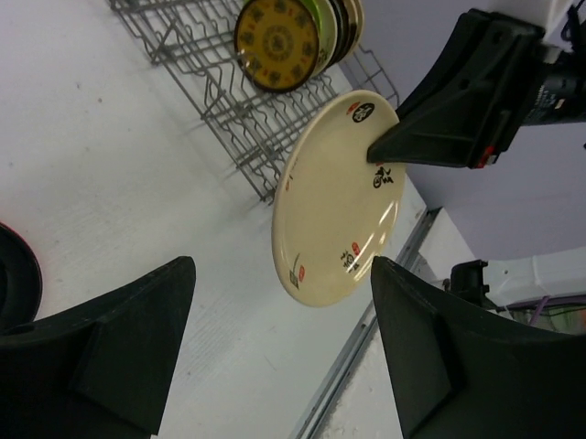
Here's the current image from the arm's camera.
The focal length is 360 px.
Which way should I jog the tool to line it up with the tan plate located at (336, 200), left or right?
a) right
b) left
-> a) right
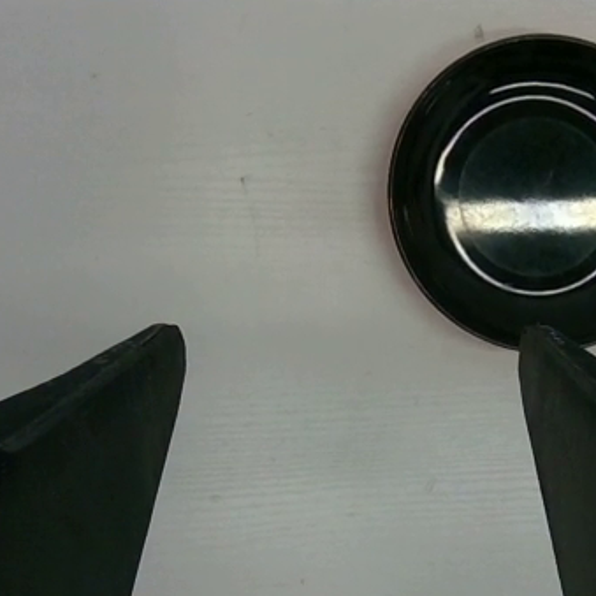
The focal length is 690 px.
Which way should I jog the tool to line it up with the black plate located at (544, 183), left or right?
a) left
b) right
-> b) right
